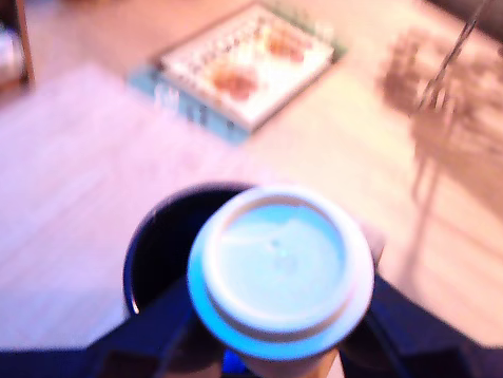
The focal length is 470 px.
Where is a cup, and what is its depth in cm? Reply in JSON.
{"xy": [282, 267], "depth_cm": 9.2}
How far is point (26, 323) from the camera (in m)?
0.241
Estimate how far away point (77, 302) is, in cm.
25.4
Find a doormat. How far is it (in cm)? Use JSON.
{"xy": [226, 78], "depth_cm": 155.5}
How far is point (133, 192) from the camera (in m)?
0.310
